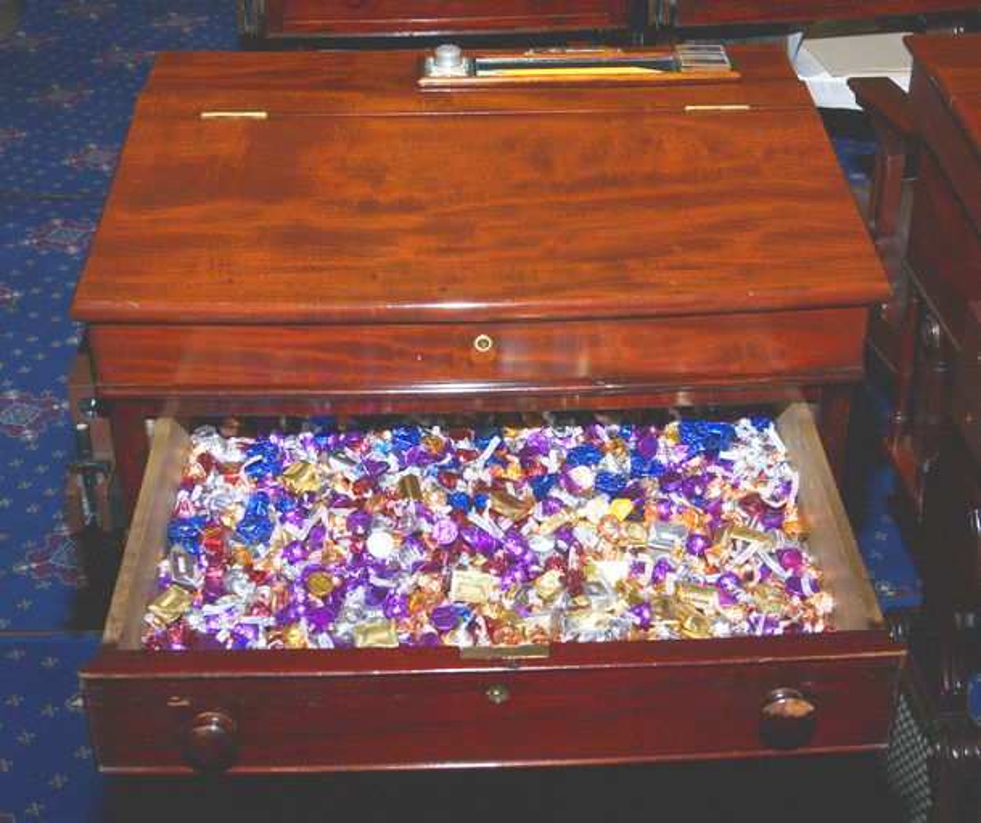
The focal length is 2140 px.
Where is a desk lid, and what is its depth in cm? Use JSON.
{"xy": [465, 195], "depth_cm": 197.6}
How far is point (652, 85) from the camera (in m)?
2.16
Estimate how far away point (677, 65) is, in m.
2.19
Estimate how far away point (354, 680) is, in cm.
174.9
